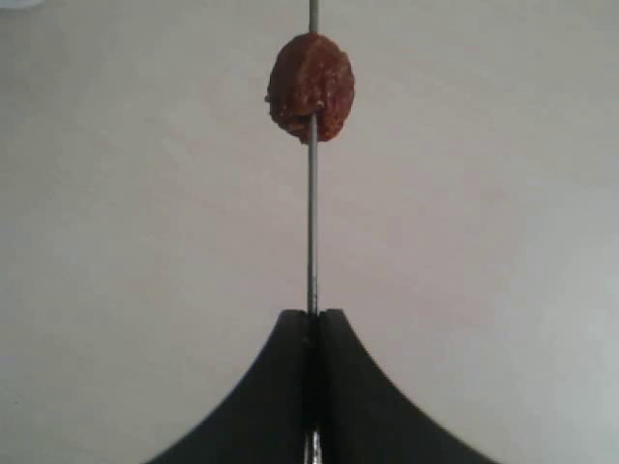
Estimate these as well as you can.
Point (150, 217) is less than 50 centimeters from camera, true? Reply YES or NO. YES
So how far away from us is point (508, 441) in this picture? A rough figure will do. 27 centimeters
Depth reading at point (411, 353)? A rough figure will do. 26 centimeters
Work out how far point (174, 186) is from the camera's viewpoint. A rough figure will do. 25 centimeters
depth of point (179, 236)
A rough figure will do. 25 centimeters
